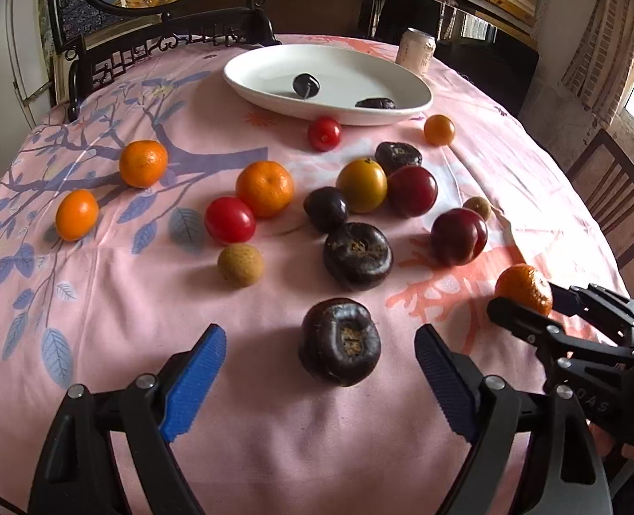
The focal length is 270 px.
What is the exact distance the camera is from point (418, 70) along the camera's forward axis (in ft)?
1.291

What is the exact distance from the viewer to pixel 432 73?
0.437m

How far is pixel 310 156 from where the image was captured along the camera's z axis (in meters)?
0.222

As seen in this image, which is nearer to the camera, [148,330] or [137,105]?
[148,330]

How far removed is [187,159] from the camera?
206mm

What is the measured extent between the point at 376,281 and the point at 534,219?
217mm

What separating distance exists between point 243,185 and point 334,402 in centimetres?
13.6

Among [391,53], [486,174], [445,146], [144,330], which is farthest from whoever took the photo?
[391,53]

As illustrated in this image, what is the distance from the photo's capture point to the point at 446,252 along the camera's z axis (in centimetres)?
16.3

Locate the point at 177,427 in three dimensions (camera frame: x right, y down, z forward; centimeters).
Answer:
(-4.3, 5.2, 6.3)

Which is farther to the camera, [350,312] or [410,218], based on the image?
[410,218]

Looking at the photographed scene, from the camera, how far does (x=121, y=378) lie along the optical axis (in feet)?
0.365

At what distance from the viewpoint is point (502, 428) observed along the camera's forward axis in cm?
4.8

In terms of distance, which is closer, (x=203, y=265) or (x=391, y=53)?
(x=203, y=265)

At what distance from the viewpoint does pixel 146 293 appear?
0.142 m

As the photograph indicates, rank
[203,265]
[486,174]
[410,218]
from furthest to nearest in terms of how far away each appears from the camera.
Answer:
[486,174]
[410,218]
[203,265]

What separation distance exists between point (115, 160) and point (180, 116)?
8.6 cm

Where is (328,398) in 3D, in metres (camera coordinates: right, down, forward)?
(0.006, 0.071, 0.124)

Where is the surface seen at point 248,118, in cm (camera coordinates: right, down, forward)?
(-6.9, -13.8, 24.1)

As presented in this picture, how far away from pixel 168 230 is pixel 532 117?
173.5 cm

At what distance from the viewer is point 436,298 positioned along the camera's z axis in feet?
0.534

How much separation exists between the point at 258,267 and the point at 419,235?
0.118 m

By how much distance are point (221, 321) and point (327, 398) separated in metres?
0.069
